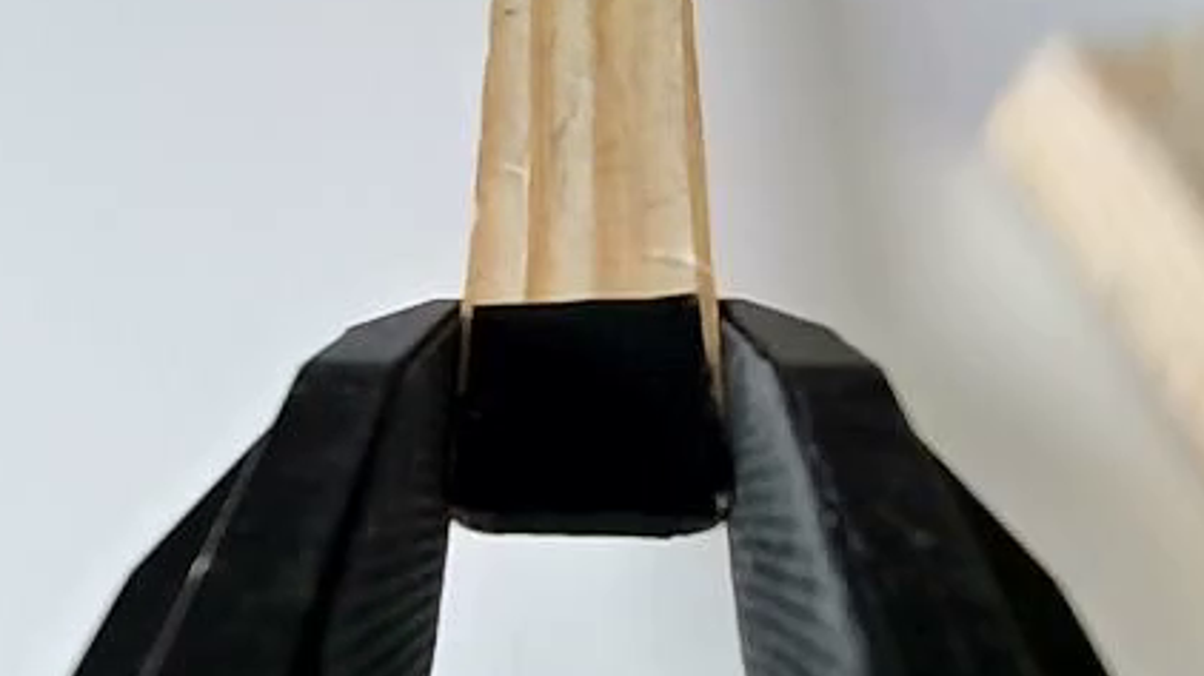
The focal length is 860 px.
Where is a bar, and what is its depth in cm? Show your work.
Position in the image: (592, 21)
Endpoints: (483, 98), (697, 107)
Span in pixels = √((697 − 483)² + (107 − 98)²) = 214 px
Actual span ≈ 2.8 cm
Depth = focal length × actual span ÷ span in pixels = 860 × 2.8 ÷ 214 = 11.3 cm
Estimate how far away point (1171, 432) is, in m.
0.14
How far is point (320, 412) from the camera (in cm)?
6.9
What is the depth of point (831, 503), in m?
0.06
